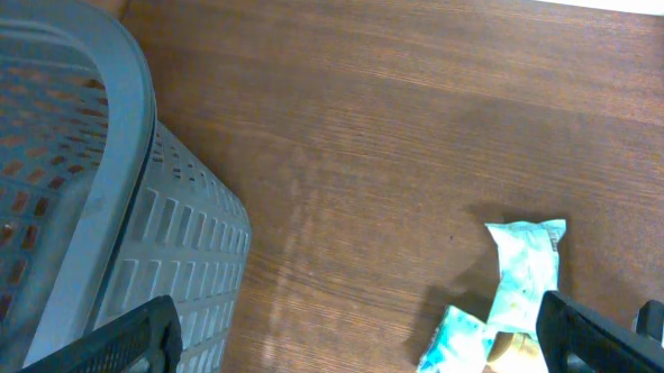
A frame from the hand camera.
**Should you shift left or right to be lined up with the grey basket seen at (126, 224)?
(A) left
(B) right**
A

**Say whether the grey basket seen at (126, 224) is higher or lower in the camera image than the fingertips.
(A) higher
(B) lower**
A

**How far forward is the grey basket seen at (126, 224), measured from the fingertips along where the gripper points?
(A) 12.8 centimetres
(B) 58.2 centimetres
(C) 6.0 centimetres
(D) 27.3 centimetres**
C

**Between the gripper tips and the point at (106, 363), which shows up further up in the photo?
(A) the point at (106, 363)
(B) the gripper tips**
B

